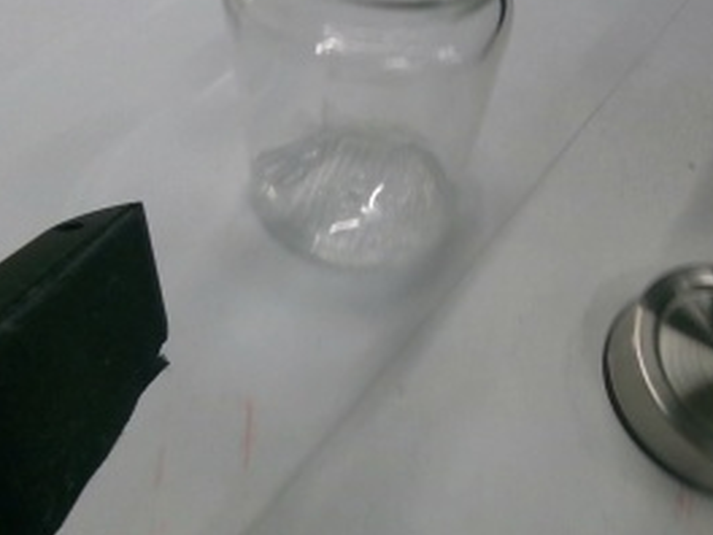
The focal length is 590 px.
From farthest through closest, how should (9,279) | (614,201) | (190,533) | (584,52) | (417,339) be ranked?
(584,52), (614,201), (417,339), (190,533), (9,279)

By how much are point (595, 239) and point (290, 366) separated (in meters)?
0.122

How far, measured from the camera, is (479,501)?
0.518ft

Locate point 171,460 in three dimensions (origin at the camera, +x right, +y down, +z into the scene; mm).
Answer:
(-49, 52, 162)

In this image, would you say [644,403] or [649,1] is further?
[649,1]

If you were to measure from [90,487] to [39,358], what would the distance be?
0.108 metres

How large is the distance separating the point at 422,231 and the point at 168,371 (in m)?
0.096

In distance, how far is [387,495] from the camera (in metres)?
0.158

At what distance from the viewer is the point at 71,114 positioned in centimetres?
23.3

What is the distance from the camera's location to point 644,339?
180 millimetres

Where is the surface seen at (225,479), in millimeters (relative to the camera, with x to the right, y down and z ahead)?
(-35, 57, 160)

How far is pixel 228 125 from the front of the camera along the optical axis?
23.5 centimetres

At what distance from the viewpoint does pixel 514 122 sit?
24.7 centimetres

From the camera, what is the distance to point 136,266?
0.269ft

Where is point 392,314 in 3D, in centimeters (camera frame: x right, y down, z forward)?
(1.2, 1.5, 19.1)

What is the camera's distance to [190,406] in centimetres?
17.1

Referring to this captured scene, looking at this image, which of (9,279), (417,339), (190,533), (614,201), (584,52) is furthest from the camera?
(584,52)

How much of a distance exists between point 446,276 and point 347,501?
0.265ft

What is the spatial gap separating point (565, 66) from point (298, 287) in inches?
6.90

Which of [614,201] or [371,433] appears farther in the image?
[614,201]

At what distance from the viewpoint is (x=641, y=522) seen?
0.156m

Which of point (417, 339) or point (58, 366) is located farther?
point (417, 339)

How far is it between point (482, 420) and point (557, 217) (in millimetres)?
89
